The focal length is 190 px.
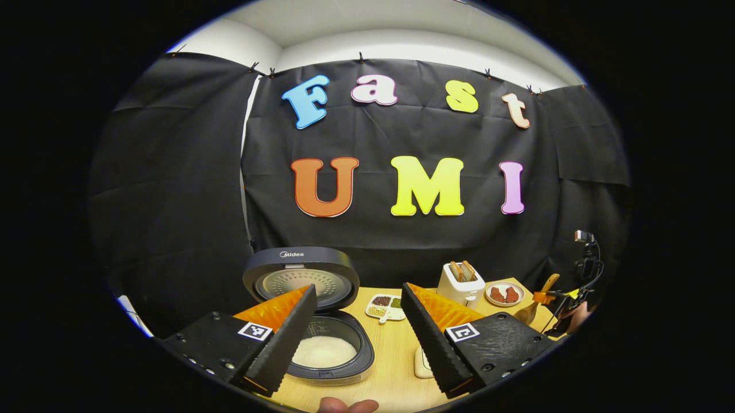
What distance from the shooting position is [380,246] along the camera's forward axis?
80.4 centimetres

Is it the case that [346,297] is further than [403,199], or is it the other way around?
[403,199]

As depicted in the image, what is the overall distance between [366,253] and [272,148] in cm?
72.8

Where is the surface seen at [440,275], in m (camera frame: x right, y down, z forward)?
(0.366, 0.375, 0.797)

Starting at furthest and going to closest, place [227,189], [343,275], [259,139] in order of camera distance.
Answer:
1. [259,139]
2. [227,189]
3. [343,275]

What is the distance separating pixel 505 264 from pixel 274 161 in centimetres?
129.7

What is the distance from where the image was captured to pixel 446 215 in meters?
0.789

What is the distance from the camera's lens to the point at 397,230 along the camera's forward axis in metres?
0.809

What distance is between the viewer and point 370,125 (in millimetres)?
769

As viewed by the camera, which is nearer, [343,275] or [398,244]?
[343,275]

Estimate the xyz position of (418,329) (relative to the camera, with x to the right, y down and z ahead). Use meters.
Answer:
(0.034, 0.090, 0.092)

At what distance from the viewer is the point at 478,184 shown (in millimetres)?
761

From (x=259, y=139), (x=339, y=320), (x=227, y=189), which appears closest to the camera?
(x=339, y=320)

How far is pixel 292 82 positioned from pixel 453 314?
3.802ft

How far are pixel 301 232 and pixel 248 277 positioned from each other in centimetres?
59.1

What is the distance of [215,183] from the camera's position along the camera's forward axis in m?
0.601

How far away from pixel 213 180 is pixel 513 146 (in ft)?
4.843

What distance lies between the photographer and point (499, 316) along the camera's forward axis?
63 mm

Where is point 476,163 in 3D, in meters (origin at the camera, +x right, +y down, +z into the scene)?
(0.533, -0.244, 0.752)

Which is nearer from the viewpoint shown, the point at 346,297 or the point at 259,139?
the point at 346,297

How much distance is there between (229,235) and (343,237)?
1.834ft

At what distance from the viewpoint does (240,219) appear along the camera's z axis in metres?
0.758

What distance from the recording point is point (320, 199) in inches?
31.90
